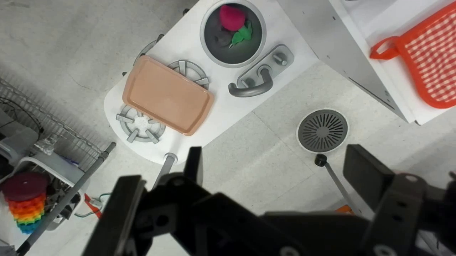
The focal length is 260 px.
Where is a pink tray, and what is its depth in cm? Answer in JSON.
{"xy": [167, 94], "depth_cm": 68.8}
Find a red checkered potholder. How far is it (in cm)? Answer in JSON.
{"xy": [435, 60], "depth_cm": 27.5}
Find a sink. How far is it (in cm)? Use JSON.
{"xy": [233, 65], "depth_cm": 66.8}
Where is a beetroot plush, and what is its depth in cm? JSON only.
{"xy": [232, 17], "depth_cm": 62.1}
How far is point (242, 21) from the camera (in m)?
0.625
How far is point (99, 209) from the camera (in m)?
1.493
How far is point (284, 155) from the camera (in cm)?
126.3
